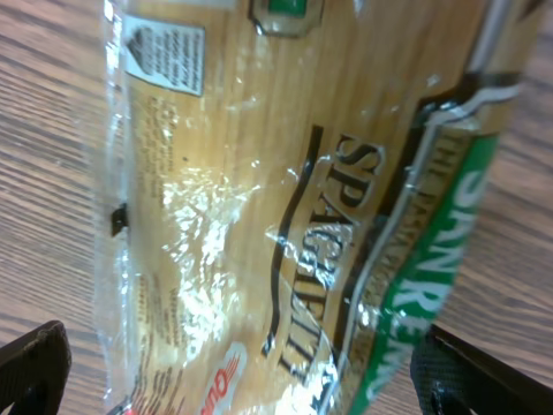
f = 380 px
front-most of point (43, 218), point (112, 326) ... point (43, 218)
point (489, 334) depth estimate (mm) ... 135
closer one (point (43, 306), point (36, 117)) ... point (36, 117)
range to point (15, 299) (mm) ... 161
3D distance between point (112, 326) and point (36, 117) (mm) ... 94
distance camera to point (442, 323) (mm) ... 135
